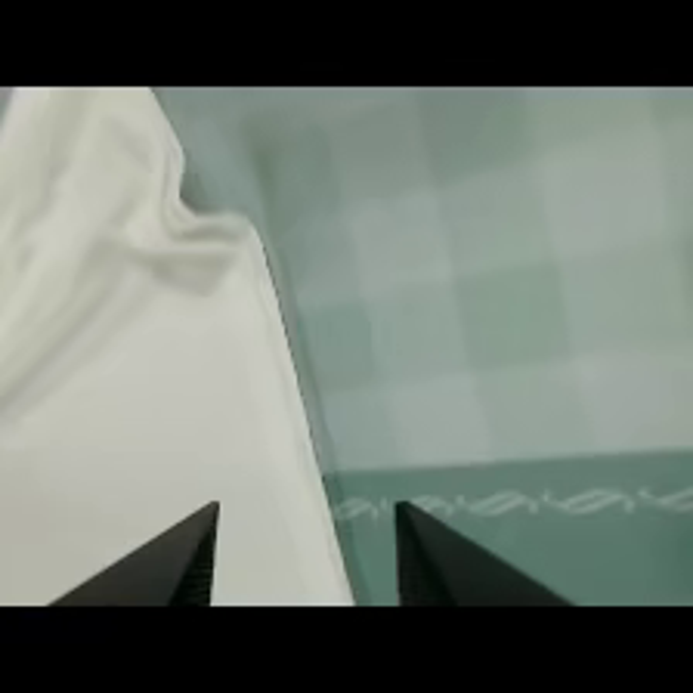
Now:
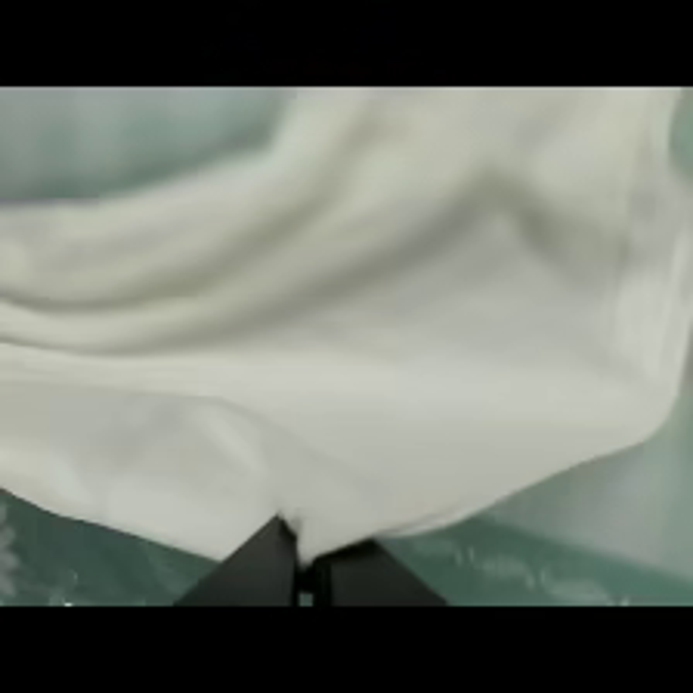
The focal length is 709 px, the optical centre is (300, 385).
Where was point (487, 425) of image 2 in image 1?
[201, 412]
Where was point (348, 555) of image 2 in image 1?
on the gripper
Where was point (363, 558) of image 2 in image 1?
on the gripper
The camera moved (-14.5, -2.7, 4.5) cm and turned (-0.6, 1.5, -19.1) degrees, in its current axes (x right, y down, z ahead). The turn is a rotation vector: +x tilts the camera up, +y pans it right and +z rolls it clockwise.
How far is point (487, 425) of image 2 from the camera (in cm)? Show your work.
In image 1: (201, 412)
Lens distortion: small
Corrected for the turn = (201, 412) rotated by (0.6, -1.5, 19.1) degrees = (180, 368)
Parallax in x = 180 - 487 = -307 px
Pixels from centre = 180 - 300 = -120 px
Depth = (focal length · move right - pixels from centre · move ahead) / parallax = (709 · (-14.5) - (-120) · 4.5) / (-307) = (-10280.5 - (-540)) / (-307) = -9740.5 / (-307) = 31.7 cm
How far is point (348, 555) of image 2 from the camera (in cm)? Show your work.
In image 1: it moves with the camera, so can't triangulate
Depth by eye ≈ 15.5 cm
